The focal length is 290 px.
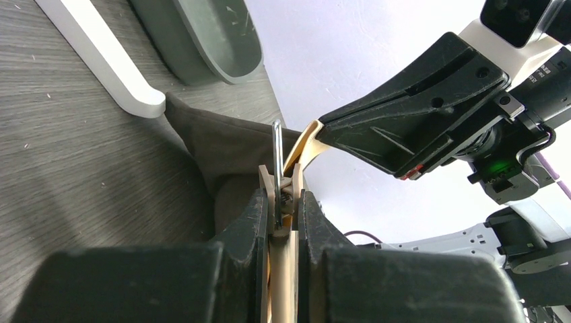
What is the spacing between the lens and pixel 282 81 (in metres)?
0.802

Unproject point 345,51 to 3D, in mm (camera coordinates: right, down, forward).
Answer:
(156, -289, 749)

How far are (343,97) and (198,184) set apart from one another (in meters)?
0.555

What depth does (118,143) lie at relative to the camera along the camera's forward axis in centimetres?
24.5

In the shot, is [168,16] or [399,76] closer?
[399,76]

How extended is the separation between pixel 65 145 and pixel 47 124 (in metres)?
0.017

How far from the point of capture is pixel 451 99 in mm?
190

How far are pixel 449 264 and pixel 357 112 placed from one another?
173 mm

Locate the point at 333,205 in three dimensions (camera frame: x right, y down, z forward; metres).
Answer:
(0.147, 0.129, 0.888)

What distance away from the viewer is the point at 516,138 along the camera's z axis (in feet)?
0.867

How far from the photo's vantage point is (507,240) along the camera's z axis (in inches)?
18.16

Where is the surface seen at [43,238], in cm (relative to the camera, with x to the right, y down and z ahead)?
(-14.6, 4.5, 17.3)

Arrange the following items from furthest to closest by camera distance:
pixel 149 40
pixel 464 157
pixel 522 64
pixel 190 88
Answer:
pixel 190 88 → pixel 149 40 → pixel 464 157 → pixel 522 64

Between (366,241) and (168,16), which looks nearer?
(168,16)

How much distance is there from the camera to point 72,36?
0.223m

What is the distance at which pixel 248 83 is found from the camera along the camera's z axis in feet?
1.959

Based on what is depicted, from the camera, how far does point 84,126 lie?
22.0cm

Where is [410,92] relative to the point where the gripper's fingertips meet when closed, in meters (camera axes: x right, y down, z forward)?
(0.091, -0.068, 0.055)

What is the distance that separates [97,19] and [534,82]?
35.8cm

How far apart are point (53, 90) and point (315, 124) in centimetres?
18.7

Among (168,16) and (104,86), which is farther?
(168,16)

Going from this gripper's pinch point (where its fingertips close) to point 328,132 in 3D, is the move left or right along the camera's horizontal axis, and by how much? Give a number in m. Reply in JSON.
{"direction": "right", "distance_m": 0.031}

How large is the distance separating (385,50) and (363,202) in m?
0.423

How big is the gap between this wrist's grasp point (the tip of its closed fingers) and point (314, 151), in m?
0.061

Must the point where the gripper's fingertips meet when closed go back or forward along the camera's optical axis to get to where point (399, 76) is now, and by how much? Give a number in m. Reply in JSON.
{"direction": "forward", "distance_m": 0.059}

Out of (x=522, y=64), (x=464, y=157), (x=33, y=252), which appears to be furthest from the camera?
(x=464, y=157)

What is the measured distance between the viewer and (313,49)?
764 mm
